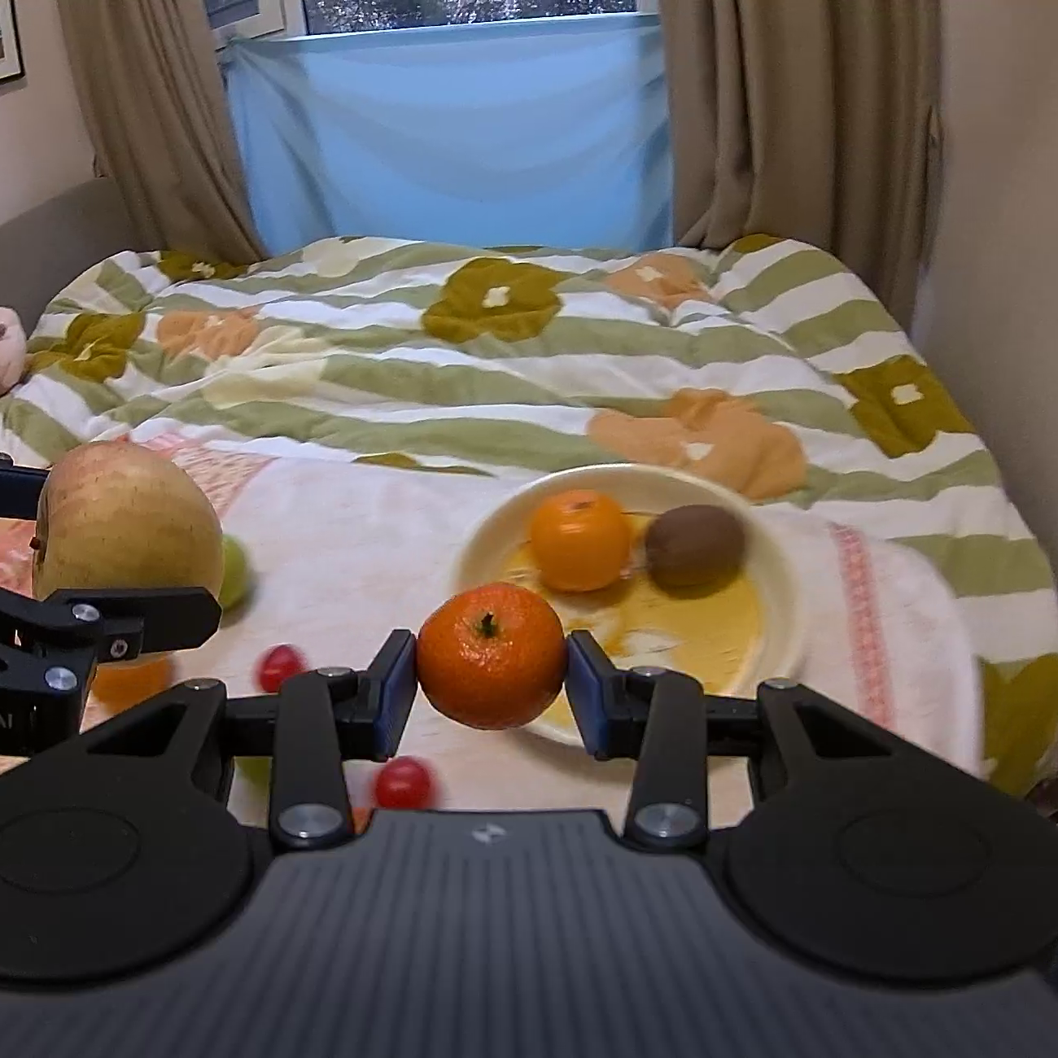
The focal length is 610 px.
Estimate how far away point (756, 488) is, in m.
0.667
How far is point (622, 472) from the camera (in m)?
0.387
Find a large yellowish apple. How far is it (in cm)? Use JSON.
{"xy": [121, 516], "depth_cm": 14.3}
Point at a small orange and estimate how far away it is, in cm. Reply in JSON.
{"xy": [492, 652], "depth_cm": 12.5}
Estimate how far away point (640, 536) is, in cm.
37.4
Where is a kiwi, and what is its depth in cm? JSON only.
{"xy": [696, 545], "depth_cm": 32.7}
